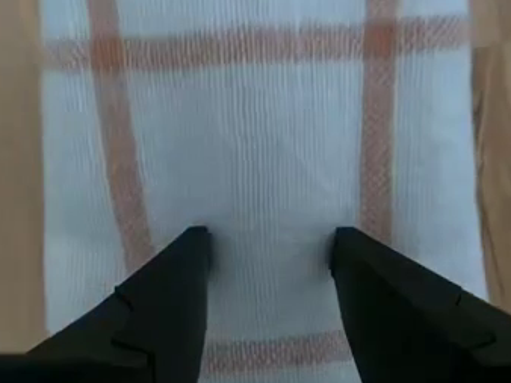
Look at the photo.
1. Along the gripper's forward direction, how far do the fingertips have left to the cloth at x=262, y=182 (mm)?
11 millimeters
